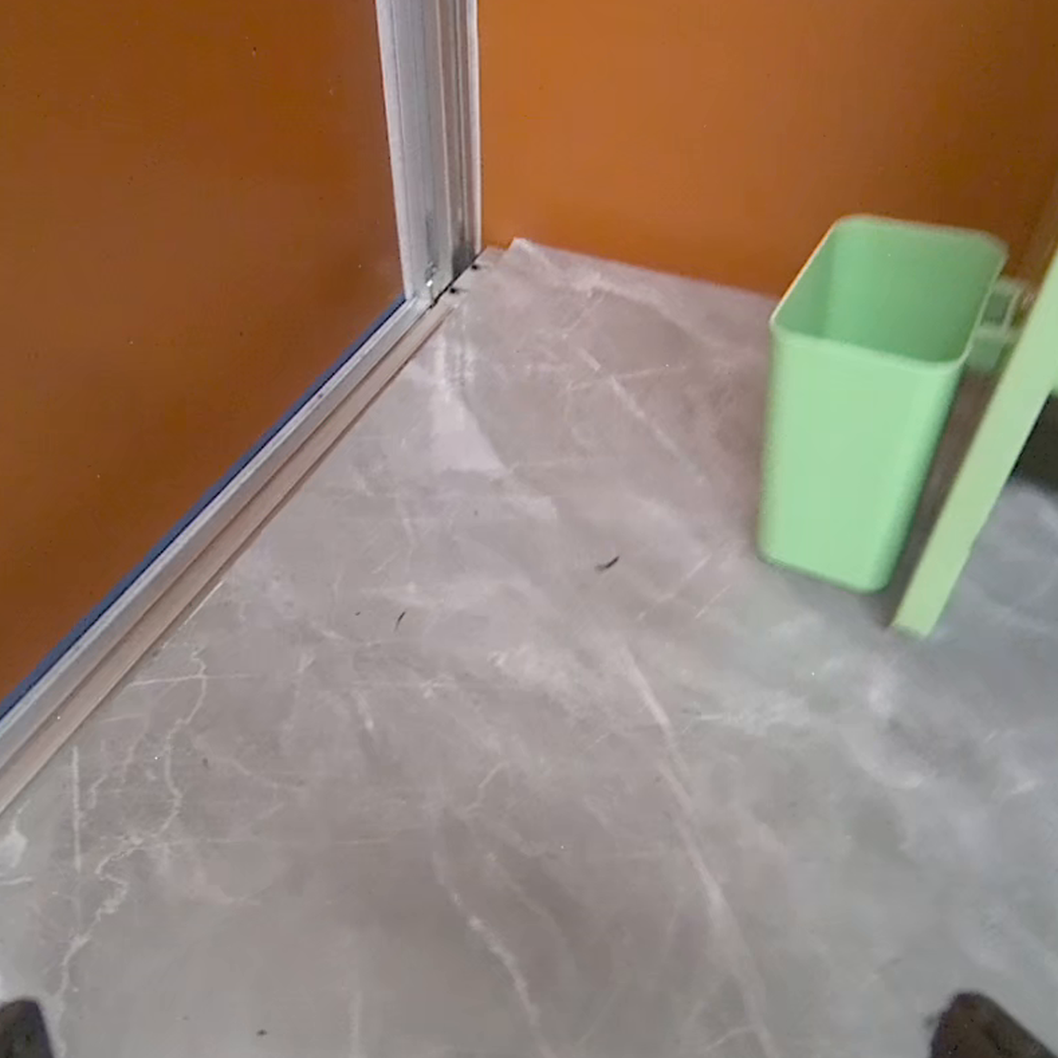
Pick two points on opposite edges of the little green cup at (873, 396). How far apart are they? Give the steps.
Actual size: about 5.6 cm
Edges: (772, 359), (944, 422)
Size in the image = sqrt((944 - 772)^2 + (422 - 359)^2) = 183 px
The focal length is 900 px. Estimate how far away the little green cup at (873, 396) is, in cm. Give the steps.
Distance = focal length * actual size / size in the image = 900 * 5.6 / 183 = 27.5 cm
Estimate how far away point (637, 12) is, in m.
0.469
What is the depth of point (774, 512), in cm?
34.5
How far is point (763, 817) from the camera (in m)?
0.293
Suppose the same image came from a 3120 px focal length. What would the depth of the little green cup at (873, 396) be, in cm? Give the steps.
Distance = focal length * actual size / size in the image = 3120 * 5.6 / 183 = 95.5 cm
